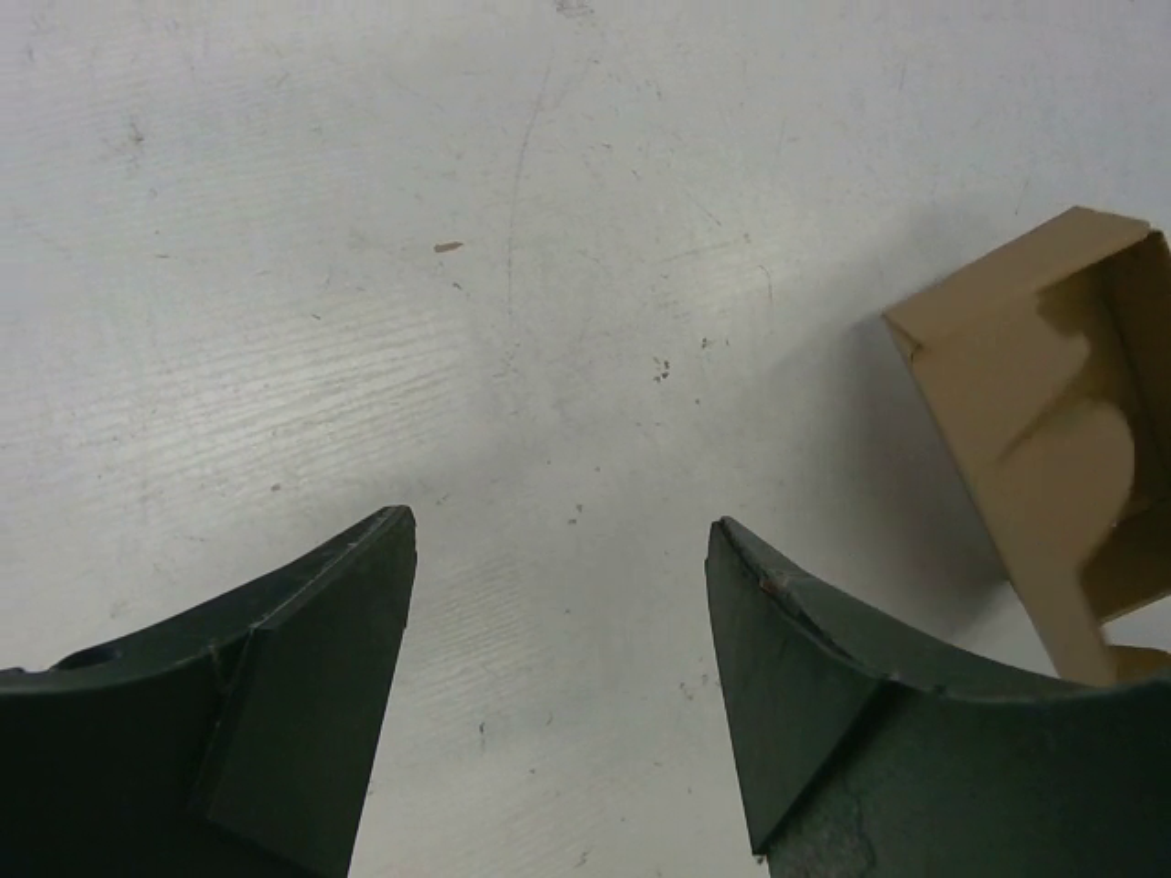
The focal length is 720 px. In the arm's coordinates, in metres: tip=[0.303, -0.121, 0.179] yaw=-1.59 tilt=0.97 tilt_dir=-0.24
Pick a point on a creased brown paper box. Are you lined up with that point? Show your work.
Creased brown paper box: pixel (1084, 502)
Spot straight below the gripper: (456, 505)
Error right in the picture ≈ 0.324 m
Error up in the picture ≈ 0.001 m
Picture right, in the arm's axes = (cos(yaw), sin(yaw)) = (cos(-1.59), sin(-1.59)) = (-0.019, -1.000)
Picture up, in the arm's axes = (-sin(yaw), cos(yaw)) = (1.000, -0.019)
Move = error right · picture right + error up · picture up = 0.324 · (-0.019, -1.000) + 0.001 · (1.000, -0.019) = (-0.005, -0.324) m
New position = tip + move = (0.303, -0.121) + (-0.005, -0.324) = (0.298, -0.445) m
Length of the move = √((-0.005)² + (-0.324)²) = 0.324 m
Lined up (within 0.02 m)? 0.324 ≥ 0.02, so no
